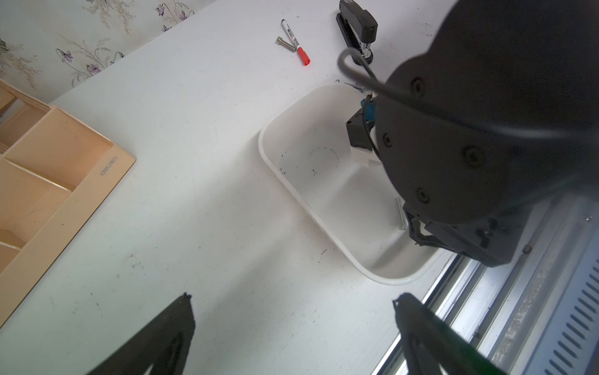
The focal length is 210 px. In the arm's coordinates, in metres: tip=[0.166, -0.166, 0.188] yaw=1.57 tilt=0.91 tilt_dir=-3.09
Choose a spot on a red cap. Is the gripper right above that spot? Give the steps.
Red cap: pixel (300, 50)
Where the gripper would land: (306, 295)
Offset right in the image ≈ -0.002 m
Offset up in the image ≈ 0.409 m
Image right, in the arm's axes = (cos(yaw), sin(yaw)) = (cos(1.57), sin(1.57)) = (0.001, 1.000)
Image up, in the arm's axes = (-sin(yaw), cos(yaw)) = (-1.000, 0.001)
Move = offset right × image right + offset up × image up = -0.002 × (0.001, 1.000) + 0.409 × (-1.000, 0.001) = (-0.409, -0.002) m
Goal = tip + move = (0.166, -0.166) + (-0.409, -0.002) = (-0.243, -0.168) m
Length of the move = √((-0.409)² + (-0.002)²) = 0.409 m
Lined up (within 0.02 m)? 0.409 ≥ 0.02, so no
